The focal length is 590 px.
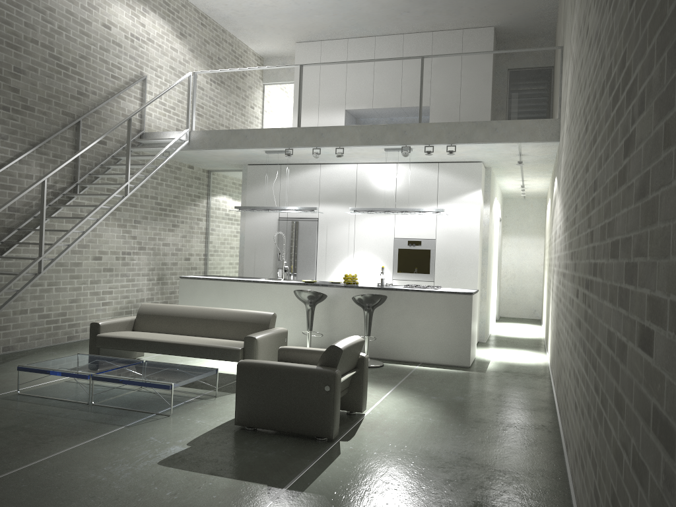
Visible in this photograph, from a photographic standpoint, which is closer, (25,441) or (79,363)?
(25,441)

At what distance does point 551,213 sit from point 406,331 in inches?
148

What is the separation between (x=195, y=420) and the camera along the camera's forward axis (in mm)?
4787

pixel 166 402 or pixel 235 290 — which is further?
pixel 235 290

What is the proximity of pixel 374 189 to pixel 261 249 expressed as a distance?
235cm

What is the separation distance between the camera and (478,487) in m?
3.61

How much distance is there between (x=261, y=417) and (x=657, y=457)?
11.5 ft

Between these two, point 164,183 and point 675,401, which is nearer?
point 675,401

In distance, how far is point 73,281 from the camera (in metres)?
8.37

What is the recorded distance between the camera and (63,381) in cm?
596

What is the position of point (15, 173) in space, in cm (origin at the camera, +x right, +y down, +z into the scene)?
(-406, -100, 737)

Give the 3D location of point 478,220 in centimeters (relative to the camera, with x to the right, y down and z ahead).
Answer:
(226, -54, 944)

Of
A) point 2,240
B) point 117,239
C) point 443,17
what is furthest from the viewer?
point 443,17

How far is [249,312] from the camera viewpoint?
678 cm

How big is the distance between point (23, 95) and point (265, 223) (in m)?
4.41

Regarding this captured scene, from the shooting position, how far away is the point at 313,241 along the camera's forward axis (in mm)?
10278

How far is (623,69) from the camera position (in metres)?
2.19

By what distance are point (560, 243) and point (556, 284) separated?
0.79 metres

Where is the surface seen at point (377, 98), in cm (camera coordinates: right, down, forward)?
(83, -324, 1218)

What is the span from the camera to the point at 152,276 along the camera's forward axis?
1011 centimetres

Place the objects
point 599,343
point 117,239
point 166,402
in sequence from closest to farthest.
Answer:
point 599,343, point 166,402, point 117,239

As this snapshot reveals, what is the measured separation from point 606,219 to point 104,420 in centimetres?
402

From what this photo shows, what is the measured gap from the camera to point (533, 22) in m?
11.2
